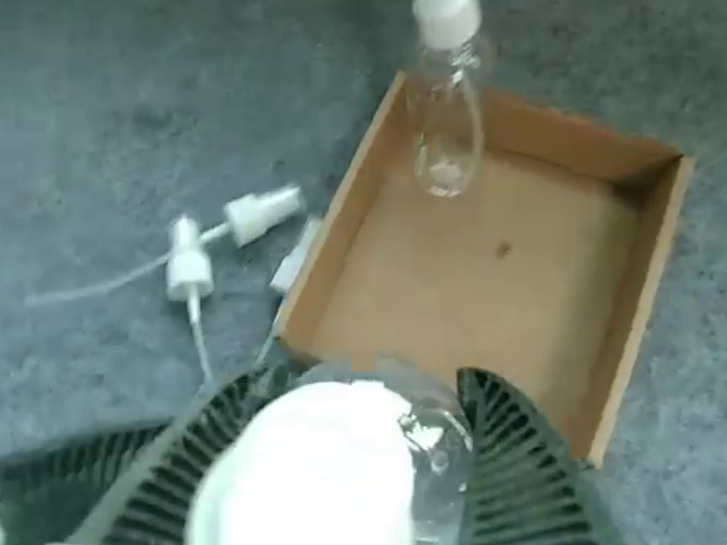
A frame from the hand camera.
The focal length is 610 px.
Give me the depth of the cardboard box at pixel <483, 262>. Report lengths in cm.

32.0 cm

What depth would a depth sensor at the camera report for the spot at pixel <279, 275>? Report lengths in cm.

31.4 cm

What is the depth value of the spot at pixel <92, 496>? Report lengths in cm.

16.4 cm

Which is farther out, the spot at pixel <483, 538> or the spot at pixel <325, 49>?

The spot at pixel <325, 49>

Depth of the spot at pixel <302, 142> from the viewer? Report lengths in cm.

36.0 cm

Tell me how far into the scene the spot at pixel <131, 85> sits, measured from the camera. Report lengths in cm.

38.9 cm

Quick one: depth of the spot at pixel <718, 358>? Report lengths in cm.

28.9 cm

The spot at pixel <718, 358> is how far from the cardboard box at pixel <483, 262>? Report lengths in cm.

12.0 cm

